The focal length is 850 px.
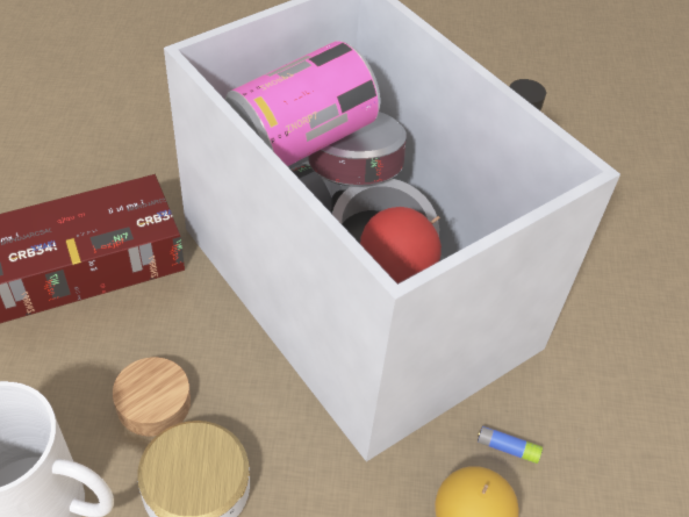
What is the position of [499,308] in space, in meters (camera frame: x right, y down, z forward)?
(0.115, 0.037, 0.638)

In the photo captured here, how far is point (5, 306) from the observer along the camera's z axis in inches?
29.04

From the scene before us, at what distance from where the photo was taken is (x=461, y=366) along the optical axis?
2.214 ft

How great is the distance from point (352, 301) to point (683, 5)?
0.80m

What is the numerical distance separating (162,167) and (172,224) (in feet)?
0.47

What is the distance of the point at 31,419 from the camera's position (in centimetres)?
62.1

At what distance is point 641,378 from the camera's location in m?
0.76

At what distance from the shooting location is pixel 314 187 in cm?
79.2

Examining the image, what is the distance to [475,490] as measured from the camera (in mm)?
621

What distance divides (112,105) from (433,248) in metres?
0.47

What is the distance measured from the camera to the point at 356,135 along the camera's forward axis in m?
0.73

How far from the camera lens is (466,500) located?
618mm

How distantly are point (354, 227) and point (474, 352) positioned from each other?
0.567 ft

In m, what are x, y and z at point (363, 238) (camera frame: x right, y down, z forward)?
(0.015, -0.016, 0.673)

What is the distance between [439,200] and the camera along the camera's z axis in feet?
2.61

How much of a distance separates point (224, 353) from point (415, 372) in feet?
0.66

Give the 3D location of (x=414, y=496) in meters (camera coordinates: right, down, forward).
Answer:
(0.055, 0.188, 0.675)

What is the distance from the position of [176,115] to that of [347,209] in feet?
0.56
